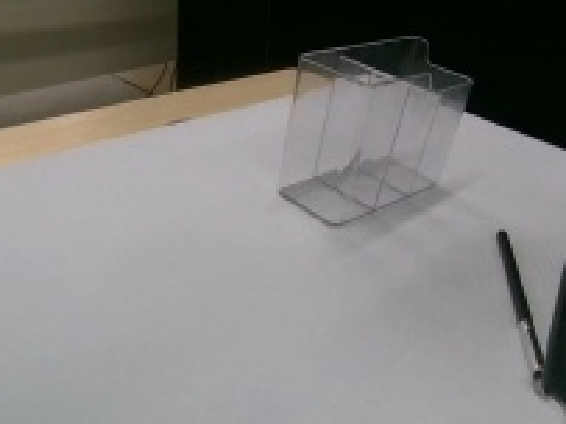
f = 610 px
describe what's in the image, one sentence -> A clear plastic divided organizer stands on a white-covered table, with a thin black and silver rod and part of a dark object at the right edge.
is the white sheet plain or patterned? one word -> Plain
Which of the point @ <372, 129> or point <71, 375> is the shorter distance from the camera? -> Point <71, 375> is the nearer one.
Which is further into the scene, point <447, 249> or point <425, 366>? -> Point <447, 249> is farther.
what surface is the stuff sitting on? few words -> a white-covered wooden table
